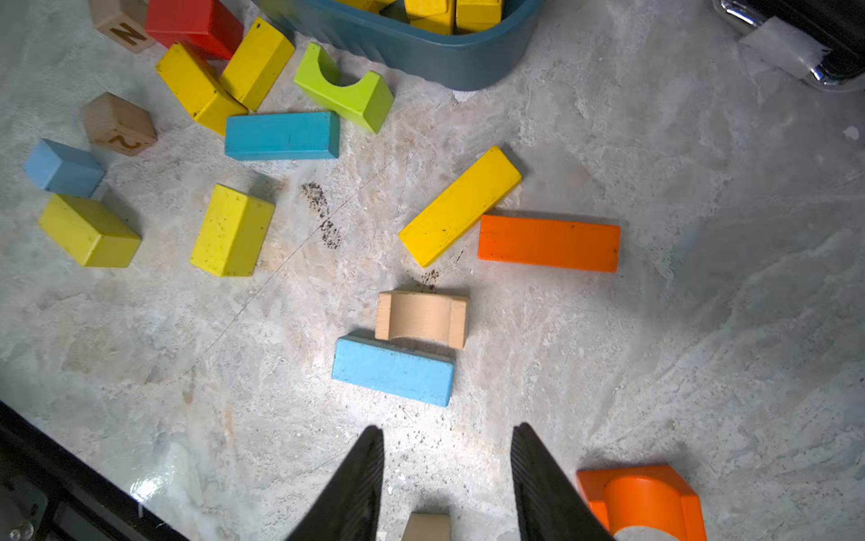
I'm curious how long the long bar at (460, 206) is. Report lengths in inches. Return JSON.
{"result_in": 3.5}
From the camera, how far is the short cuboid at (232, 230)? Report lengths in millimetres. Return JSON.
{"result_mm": 220}
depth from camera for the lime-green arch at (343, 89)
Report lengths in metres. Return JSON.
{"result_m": 0.212}
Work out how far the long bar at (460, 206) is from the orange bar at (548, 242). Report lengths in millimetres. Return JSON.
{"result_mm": 64}
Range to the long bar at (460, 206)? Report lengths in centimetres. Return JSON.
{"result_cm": 21.2}
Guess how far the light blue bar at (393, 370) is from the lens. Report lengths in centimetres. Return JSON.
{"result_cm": 21.4}
